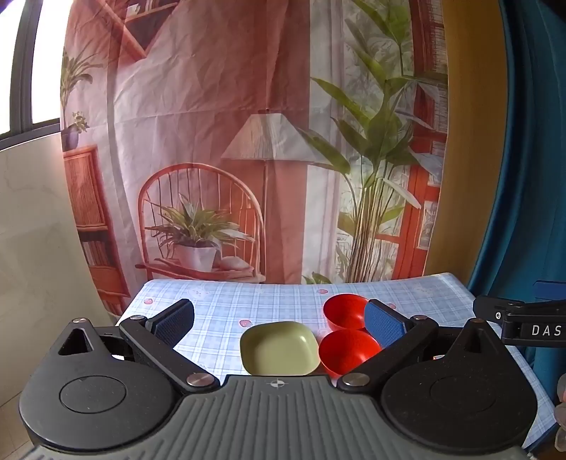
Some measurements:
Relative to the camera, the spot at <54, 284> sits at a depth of 84.7 cm.
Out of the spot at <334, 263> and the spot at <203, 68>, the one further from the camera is the spot at <334, 263>.
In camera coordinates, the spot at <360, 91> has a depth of 58.5 cm.
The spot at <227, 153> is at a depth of 68.0 cm.
